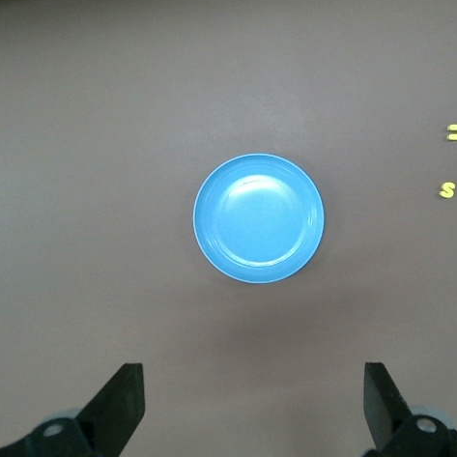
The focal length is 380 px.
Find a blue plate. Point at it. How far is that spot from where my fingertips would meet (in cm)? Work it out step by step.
Where the fingertips would meet: at (254, 370), depth ≈ 16.4 cm
Blue plate: at (259, 214), depth ≈ 58.4 cm
Ahead = object depth - fingertip depth = 58.4 - 16.4 = 42.0 cm
Right of the fingertips ≈ -1.9 cm
Down from the fingertips ≈ -8.5 cm
Distance = sqrt(ahead^2 + right^2 + down^2) = sqrt(42.0^2 + (-1.9)^2 + (-8.5)^2) = 42.9 cm
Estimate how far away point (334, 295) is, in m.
0.605
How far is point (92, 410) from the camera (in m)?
0.115
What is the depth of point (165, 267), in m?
0.595
